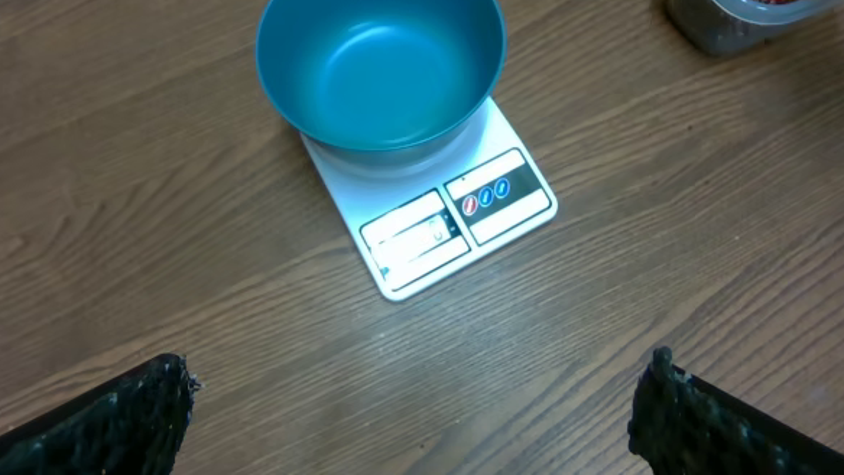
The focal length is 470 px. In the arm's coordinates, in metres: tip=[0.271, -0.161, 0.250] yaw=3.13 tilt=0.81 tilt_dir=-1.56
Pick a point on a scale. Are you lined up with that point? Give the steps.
Scale: pixel (438, 208)
Where the gripper would land if it went straight down: (422, 387)
Gap right in the image ≈ 0.011 m
Gap up in the image ≈ 0.129 m
Image right, in the arm's axes = (cos(yaw), sin(yaw)) = (cos(3.13), sin(3.13)) = (-1.000, 0.012)
Image up, in the arm's axes = (-sin(yaw), cos(yaw)) = (-0.012, -1.000)
Move = gap right · image right + gap up · image up = 0.011 · (-1.000, 0.012) + 0.129 · (-0.012, -1.000) = (-0.013, -0.129) m
Target = tip + move = (0.271, -0.161) + (-0.013, -0.129) = (0.258, -0.290) m
Length of the move = √((-0.013)² + (-0.129)²) = 0.130 m
Lined up (within 0.02 m)? 0.130 ≥ 0.02, so no
